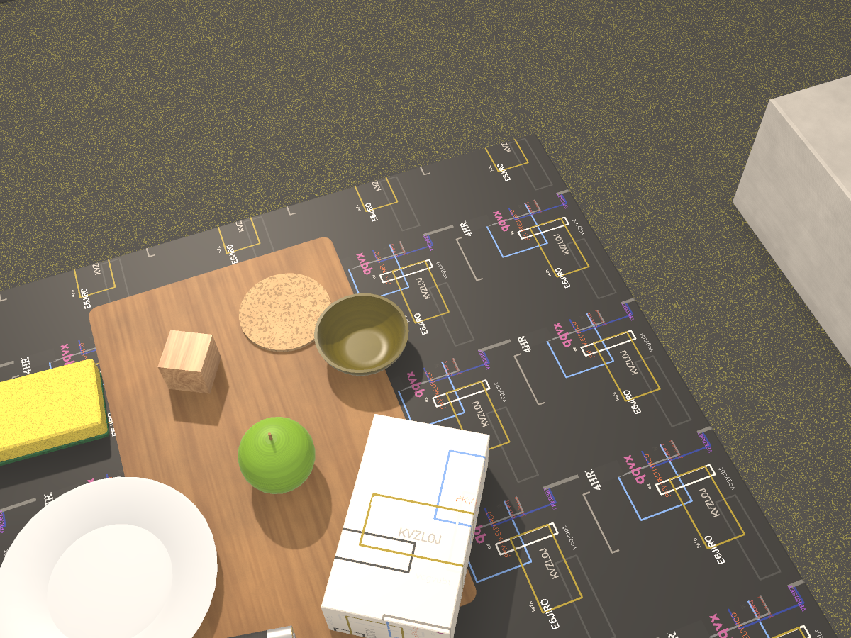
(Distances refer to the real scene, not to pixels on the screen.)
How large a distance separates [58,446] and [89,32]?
1499 millimetres

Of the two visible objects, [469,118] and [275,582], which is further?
[469,118]

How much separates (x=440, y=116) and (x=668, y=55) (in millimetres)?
506

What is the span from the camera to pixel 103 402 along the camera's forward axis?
0.921m

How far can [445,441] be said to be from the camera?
2.726 feet

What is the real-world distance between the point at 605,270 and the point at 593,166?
932mm

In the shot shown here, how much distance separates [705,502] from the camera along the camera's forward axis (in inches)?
33.91

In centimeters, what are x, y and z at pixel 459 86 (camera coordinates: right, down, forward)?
(6.9, -48.0, 202.2)

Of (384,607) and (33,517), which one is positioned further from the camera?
(33,517)

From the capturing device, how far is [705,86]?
2.003m

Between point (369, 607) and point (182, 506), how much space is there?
0.205m

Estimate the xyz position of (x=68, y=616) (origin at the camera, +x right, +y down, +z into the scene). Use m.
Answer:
(-0.296, 0.247, 0.815)

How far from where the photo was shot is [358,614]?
2.467ft

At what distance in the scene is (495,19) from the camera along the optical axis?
6.996ft

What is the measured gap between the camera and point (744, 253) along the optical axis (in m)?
1.768

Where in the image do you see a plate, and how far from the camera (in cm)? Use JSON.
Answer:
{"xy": [110, 565], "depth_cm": 83.8}

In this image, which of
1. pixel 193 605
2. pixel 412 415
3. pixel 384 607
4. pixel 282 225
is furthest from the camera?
pixel 282 225

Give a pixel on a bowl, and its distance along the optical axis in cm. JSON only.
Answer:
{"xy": [361, 334], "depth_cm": 96.1}

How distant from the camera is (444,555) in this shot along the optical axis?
0.776m
